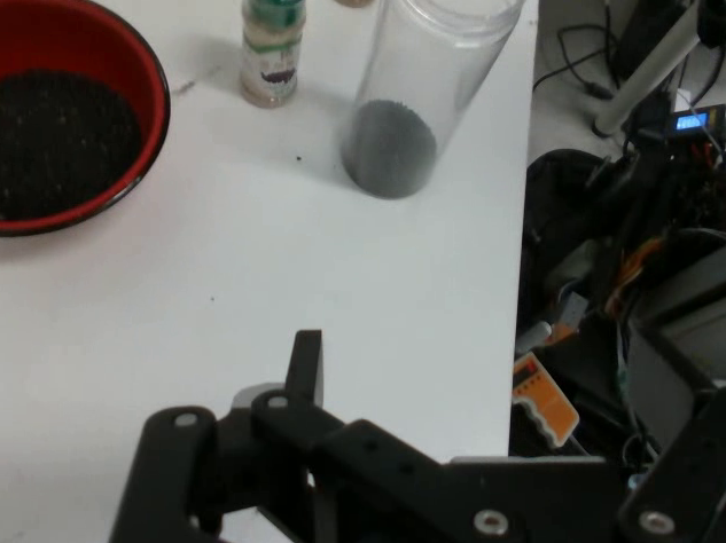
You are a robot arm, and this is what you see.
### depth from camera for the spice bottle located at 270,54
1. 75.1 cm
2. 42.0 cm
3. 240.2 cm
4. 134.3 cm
2.

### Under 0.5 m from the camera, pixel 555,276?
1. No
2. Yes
1.

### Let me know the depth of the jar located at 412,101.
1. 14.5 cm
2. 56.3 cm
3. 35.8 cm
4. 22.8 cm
3.

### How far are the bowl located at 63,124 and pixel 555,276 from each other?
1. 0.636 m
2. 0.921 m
1.

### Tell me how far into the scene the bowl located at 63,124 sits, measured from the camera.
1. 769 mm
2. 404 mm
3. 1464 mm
2.

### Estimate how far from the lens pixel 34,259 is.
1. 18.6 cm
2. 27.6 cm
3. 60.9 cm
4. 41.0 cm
4.

